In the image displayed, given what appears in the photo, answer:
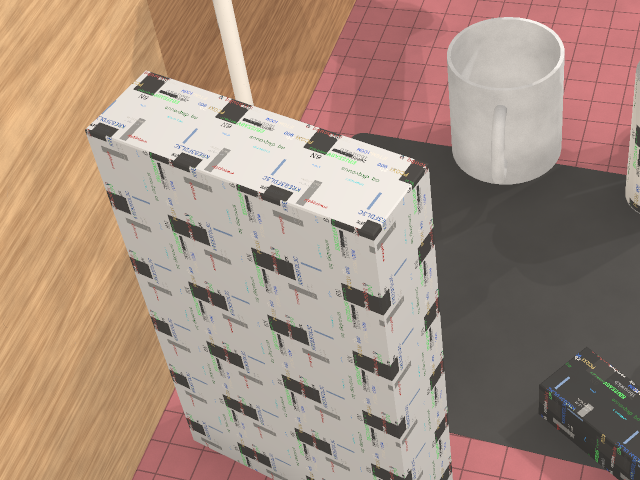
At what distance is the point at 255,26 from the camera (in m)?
2.374

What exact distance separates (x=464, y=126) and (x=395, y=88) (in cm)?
14.0

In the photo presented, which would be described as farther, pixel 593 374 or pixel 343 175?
pixel 593 374

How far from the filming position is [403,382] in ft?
2.177

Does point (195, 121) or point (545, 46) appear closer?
point (195, 121)

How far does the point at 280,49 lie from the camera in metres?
2.314

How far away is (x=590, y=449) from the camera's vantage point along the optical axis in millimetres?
804

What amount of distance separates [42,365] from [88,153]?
0.228 m

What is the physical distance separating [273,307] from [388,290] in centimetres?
8.6

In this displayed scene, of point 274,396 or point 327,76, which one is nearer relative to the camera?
point 274,396

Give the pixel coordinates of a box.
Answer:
(282, 283)

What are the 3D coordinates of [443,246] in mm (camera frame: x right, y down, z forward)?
(98, 5, 955)

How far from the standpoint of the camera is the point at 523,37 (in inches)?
38.90

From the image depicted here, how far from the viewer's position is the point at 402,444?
69.5 cm

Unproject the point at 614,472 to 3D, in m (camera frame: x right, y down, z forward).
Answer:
(0.193, 0.153, 0.794)

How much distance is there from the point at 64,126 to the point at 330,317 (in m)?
0.667

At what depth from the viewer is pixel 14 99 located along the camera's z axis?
1.134m

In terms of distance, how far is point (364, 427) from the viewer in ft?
2.304
